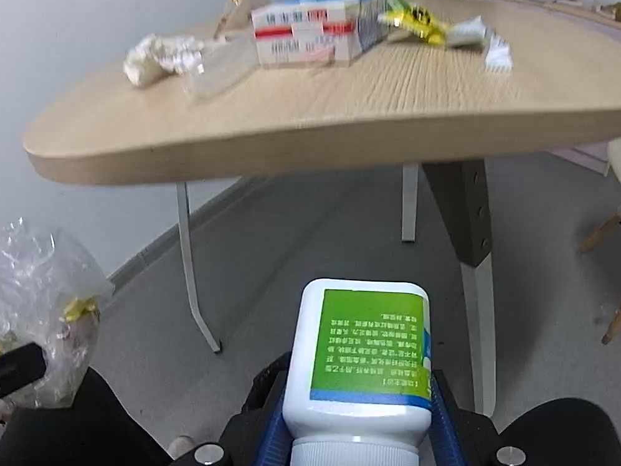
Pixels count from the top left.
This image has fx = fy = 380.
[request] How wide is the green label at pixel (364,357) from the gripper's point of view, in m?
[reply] 0.030 m
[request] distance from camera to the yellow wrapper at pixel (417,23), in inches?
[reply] 9.1 in
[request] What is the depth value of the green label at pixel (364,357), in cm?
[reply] 9.8 cm
